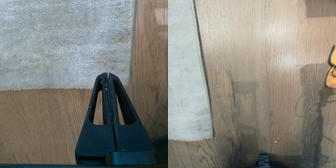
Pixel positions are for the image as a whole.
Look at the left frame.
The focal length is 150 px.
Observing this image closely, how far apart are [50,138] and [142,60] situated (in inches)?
17.28

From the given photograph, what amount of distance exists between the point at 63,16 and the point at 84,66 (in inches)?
5.60

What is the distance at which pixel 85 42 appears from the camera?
0.421 m

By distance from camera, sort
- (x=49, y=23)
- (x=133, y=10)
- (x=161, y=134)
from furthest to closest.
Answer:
(x=161, y=134) > (x=49, y=23) > (x=133, y=10)

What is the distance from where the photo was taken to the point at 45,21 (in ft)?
1.360

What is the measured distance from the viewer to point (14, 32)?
43.6 cm

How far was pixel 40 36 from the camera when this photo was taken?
0.432 metres

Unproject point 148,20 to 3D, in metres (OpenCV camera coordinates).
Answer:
(0.173, -0.170, 0.394)

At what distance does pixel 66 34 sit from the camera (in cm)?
42.1

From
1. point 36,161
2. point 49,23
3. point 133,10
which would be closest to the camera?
point 133,10

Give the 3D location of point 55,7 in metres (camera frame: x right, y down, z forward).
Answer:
(-0.074, -0.198, 0.398)

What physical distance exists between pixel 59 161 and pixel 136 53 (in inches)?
20.53

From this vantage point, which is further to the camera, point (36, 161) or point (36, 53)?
point (36, 161)

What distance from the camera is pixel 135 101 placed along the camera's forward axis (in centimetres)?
49.1

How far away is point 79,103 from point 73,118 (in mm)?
67

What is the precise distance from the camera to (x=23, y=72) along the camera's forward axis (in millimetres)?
482

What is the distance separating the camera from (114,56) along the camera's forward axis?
0.421 metres

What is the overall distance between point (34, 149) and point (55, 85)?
31.5cm

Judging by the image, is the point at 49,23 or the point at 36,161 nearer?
the point at 49,23

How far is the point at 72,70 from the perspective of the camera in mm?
456

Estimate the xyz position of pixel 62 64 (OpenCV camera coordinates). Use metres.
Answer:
(-0.063, -0.059, 0.455)

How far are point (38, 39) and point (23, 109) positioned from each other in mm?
259

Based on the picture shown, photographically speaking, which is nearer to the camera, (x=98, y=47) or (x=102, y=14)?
(x=102, y=14)
